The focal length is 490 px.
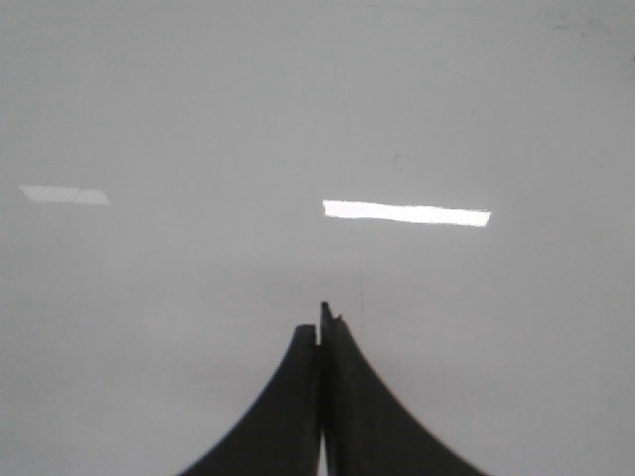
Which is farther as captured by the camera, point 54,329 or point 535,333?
point 54,329

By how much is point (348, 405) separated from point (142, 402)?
29.5 cm

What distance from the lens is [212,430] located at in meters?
0.329

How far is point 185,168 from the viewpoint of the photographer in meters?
0.332

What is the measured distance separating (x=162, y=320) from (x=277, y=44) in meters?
0.202

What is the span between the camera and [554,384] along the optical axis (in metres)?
0.310

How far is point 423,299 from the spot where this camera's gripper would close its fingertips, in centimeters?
21.2

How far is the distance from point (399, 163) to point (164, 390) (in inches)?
8.60

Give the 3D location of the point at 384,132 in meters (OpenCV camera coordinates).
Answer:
(0.046, -0.062, 0.321)

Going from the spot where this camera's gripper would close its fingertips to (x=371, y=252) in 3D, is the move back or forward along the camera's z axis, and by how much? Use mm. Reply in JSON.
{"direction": "forward", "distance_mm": 204}

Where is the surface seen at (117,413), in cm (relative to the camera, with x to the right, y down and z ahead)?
(-13.4, 12.7, 33.4)

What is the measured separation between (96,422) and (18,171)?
0.598 feet

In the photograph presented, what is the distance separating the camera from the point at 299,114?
0.326 meters

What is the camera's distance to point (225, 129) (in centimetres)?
33.1

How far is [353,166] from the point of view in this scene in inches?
12.69

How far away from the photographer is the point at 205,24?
33.4 cm

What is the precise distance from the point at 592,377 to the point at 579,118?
0.163m

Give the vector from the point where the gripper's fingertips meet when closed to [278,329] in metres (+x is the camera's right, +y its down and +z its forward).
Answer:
(-0.027, 0.037, 0.208)

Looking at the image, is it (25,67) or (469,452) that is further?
(25,67)

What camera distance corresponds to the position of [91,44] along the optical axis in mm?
342

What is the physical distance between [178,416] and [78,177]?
0.176 m

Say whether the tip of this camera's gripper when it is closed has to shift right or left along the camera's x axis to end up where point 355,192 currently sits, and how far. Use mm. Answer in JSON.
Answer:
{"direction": "right", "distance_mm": 24}

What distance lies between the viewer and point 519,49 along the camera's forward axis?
31.6 centimetres

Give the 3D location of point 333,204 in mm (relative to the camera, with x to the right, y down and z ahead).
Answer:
(13, -14, 323)
